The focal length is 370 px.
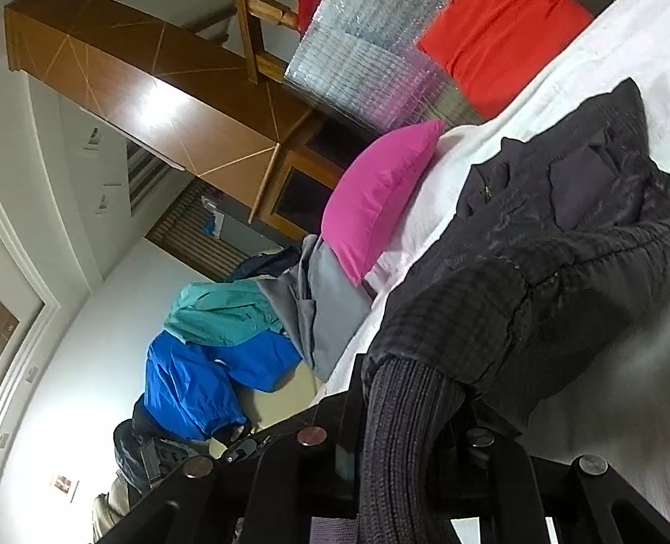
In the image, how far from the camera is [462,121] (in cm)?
111.6

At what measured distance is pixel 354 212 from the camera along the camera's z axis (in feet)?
2.649

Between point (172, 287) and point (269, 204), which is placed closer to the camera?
point (269, 204)

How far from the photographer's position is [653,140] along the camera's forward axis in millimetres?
247

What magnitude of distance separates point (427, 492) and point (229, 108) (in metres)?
1.321

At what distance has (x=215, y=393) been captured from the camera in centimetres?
88.9

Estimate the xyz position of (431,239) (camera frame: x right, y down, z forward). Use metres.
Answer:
(0.202, -0.068, 0.764)

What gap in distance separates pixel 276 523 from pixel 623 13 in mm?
757

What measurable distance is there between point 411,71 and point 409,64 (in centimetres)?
2.6

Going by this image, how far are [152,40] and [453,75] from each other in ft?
3.932

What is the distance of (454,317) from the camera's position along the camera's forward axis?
0.317 feet

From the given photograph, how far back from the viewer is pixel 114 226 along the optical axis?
3803 mm

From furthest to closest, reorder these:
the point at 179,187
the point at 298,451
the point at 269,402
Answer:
the point at 179,187 > the point at 269,402 > the point at 298,451

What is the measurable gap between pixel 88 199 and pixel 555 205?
387.8 centimetres

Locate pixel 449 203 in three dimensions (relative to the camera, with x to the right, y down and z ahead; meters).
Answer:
(0.236, -0.145, 0.739)

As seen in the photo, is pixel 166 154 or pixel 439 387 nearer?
pixel 439 387

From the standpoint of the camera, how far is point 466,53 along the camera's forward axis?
80.1 centimetres

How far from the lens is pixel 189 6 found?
2814 mm

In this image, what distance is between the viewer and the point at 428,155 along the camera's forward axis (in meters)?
0.754

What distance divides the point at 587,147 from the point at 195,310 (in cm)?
113.0

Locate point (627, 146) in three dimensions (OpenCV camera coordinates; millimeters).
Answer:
(243, -108, 229)

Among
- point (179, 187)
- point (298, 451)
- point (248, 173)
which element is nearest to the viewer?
point (298, 451)
